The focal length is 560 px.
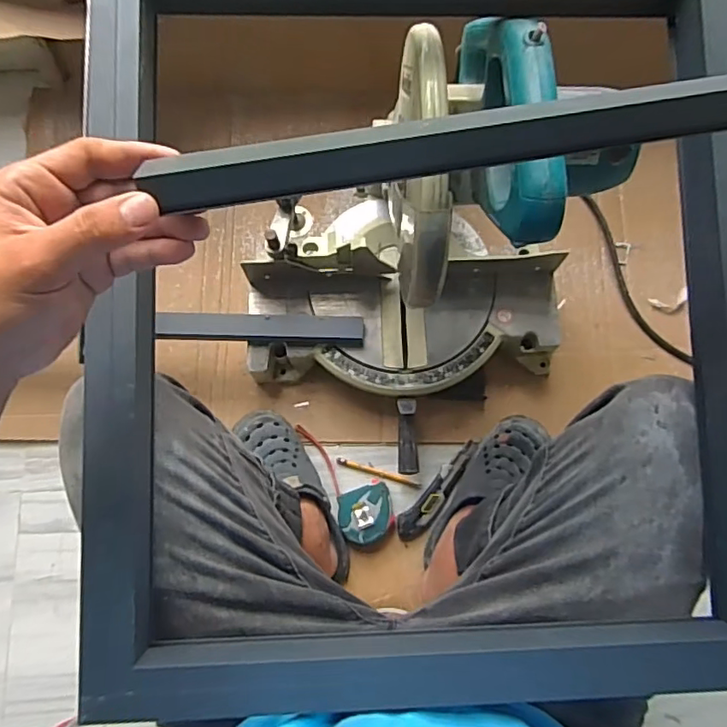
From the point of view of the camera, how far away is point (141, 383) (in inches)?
15.36

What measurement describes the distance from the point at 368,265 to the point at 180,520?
0.483 metres

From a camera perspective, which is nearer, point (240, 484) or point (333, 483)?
point (240, 484)

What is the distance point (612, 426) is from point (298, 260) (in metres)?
0.475

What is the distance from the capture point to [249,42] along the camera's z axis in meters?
0.927

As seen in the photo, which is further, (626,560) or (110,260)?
(626,560)

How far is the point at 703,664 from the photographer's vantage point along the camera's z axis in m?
0.410

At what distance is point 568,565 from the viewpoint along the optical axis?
1.465 feet

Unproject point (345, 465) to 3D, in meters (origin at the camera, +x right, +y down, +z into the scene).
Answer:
(-0.027, 0.156, 0.859)

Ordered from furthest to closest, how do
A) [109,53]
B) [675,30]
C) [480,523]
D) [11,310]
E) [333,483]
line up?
[333,483] > [480,523] > [675,30] > [109,53] > [11,310]

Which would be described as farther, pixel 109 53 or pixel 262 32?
pixel 262 32

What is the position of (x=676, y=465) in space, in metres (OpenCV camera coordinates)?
(0.242, 0.079, 0.434)

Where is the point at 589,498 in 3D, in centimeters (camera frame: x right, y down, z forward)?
(18.6, 11.1, 46.2)

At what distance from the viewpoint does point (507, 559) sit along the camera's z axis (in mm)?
490

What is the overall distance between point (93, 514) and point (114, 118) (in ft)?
0.895

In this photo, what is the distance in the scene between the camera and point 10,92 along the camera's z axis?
1.086 m

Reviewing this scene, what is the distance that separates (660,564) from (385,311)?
0.505 metres

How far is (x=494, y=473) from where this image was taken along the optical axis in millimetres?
783

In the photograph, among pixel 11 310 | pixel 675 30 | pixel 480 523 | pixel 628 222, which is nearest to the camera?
pixel 11 310

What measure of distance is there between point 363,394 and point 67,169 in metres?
0.643

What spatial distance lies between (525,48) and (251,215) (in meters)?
0.614

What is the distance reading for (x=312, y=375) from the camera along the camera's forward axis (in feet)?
2.937

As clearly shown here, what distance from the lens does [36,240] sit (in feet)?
0.794
